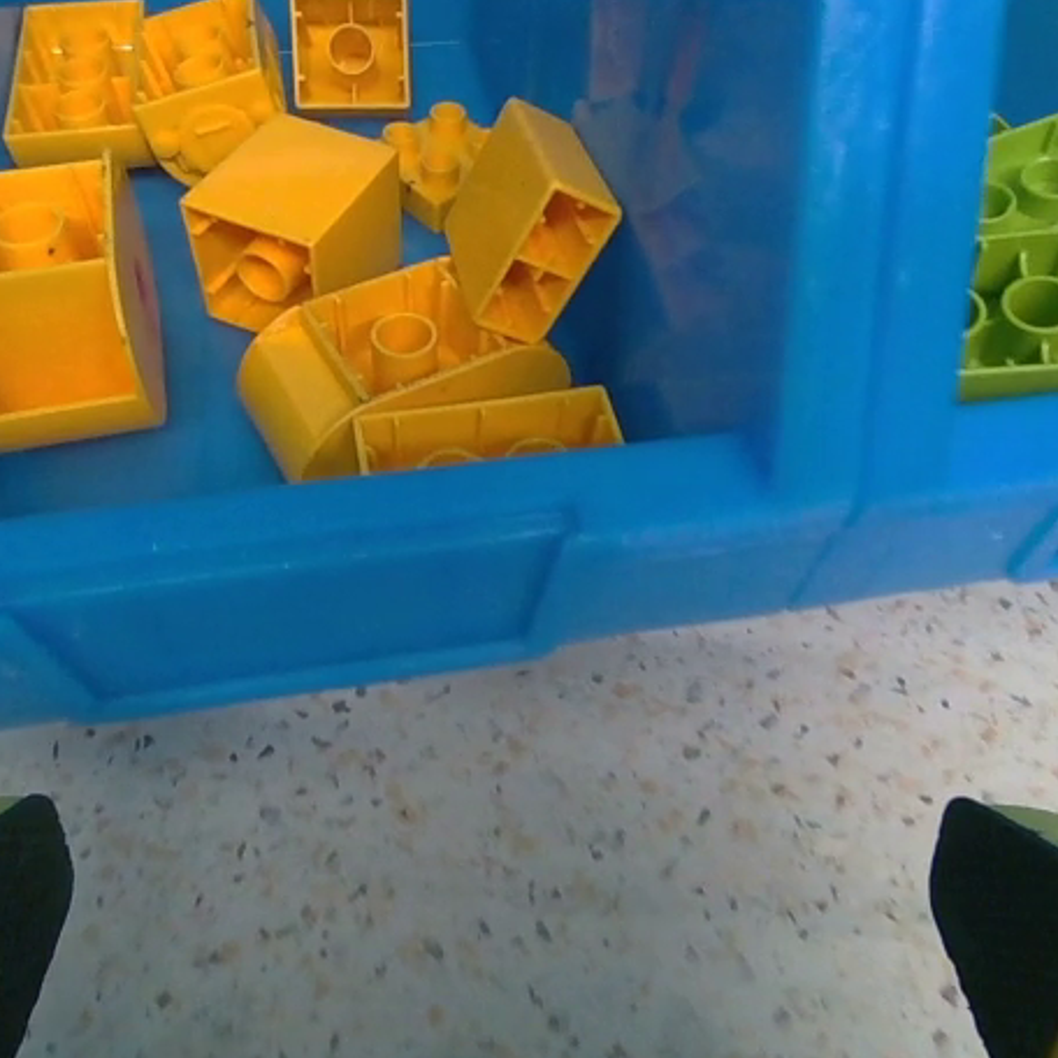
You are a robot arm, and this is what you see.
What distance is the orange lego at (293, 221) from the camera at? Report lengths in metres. 0.183
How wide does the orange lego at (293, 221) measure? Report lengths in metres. 0.048
